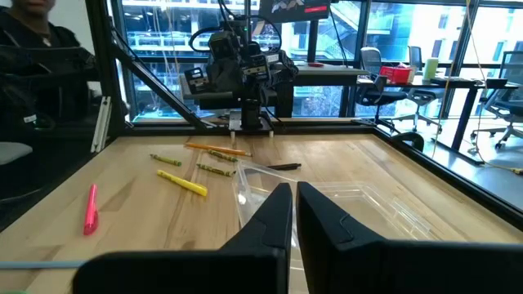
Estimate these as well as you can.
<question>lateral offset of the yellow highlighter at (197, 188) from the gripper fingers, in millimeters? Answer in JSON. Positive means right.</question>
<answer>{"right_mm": -130}</answer>
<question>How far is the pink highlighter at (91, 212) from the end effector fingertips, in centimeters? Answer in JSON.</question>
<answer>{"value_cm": 38.7}</answer>
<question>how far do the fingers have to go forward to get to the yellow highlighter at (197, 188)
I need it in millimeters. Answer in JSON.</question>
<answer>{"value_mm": 310}</answer>
